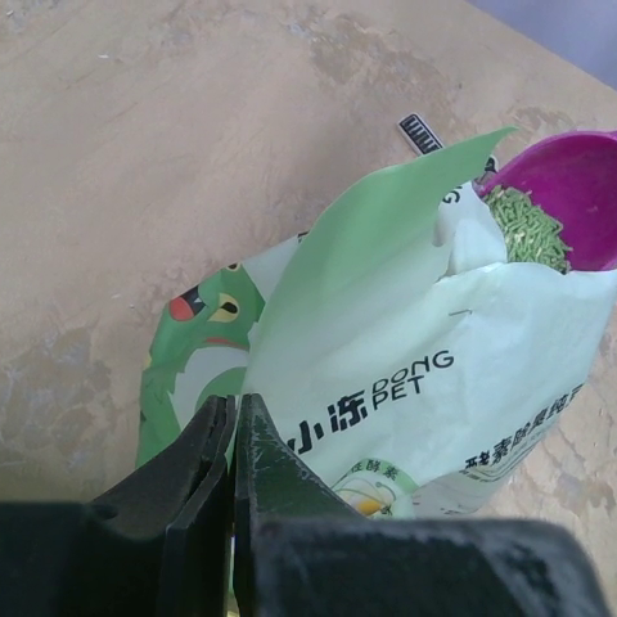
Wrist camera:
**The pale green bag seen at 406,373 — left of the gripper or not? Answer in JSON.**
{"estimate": false}

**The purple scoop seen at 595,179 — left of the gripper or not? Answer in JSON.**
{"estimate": false}

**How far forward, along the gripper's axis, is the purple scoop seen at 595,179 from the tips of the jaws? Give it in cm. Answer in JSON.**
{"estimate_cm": 11.0}

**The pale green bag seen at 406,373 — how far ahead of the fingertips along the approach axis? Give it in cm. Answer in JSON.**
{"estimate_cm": 2.7}

